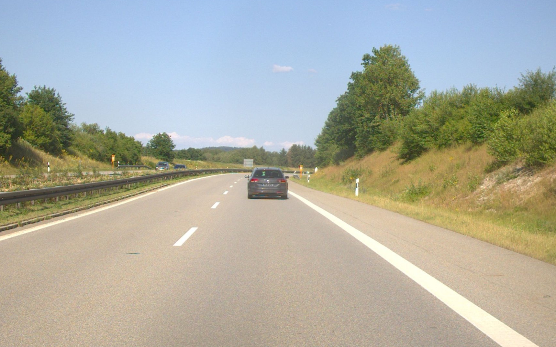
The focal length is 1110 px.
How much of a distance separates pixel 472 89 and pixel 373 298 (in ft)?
224

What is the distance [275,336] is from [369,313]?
5.69ft

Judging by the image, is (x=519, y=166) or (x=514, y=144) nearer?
(x=519, y=166)

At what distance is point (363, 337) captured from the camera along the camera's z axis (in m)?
9.77

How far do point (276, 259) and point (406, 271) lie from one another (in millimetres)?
2616

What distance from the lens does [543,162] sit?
42362 millimetres

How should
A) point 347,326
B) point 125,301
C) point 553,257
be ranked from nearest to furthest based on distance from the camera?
point 347,326 < point 125,301 < point 553,257

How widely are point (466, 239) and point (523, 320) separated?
1148cm

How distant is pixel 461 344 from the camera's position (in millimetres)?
9420

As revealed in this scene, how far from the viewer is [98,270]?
1560cm

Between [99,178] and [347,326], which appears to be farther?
[99,178]

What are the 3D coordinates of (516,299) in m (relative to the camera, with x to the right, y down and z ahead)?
(2.69, 1.41, 12.49)

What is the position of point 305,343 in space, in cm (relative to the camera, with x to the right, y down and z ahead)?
(24, 144, 945)

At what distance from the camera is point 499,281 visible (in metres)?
14.4

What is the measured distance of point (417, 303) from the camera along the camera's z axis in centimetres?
1212

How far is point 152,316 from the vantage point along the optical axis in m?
11.0

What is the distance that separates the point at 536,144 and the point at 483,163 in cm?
1317

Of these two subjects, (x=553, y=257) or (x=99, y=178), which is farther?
(x=99, y=178)

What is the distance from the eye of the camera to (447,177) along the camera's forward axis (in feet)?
198

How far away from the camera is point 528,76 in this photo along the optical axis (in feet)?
208

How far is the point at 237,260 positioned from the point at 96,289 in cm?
436

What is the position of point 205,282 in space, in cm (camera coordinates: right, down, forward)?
(-93, 139, 1419)

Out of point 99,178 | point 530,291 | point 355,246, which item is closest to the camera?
point 530,291
